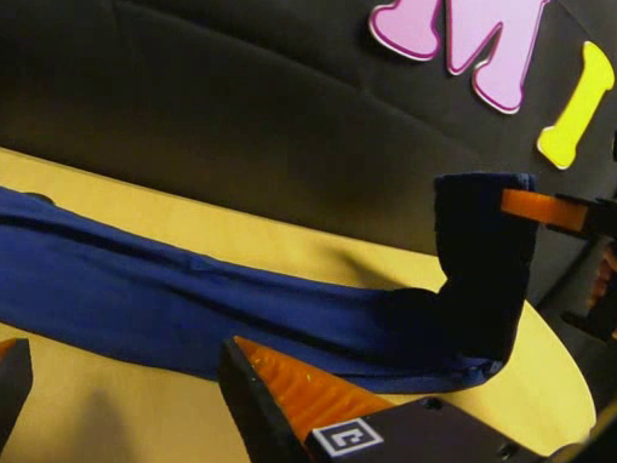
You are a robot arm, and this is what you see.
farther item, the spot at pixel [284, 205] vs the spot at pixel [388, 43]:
the spot at pixel [284, 205]
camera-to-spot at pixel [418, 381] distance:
17.4 inches
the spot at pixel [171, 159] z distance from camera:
20.0 inches
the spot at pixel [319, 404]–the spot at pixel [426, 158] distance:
22.2 inches
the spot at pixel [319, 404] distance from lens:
4.5 inches
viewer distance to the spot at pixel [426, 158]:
24.2 inches
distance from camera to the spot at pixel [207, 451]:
10.1 inches
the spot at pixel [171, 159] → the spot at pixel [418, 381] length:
18.8 inches
